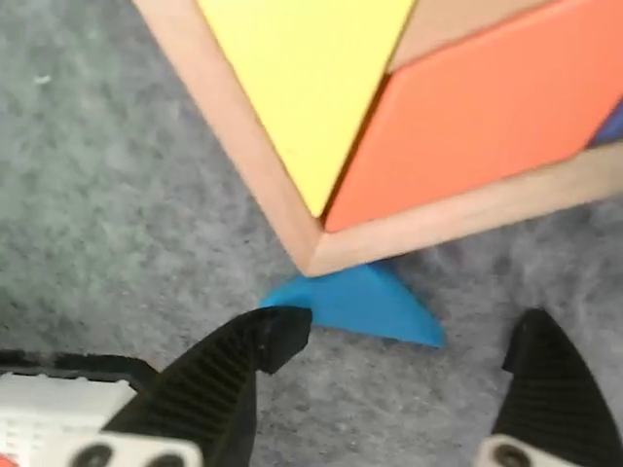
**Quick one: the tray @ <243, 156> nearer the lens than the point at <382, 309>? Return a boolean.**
true

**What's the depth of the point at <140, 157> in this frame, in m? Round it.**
0.10 m, roughly.

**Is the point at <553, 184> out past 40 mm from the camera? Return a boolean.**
true

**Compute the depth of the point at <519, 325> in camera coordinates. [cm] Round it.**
About 11 cm.

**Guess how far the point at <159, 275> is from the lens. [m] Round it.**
The depth is 0.12 m.

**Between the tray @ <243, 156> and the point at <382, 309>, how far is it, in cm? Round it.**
Close to 5 cm.

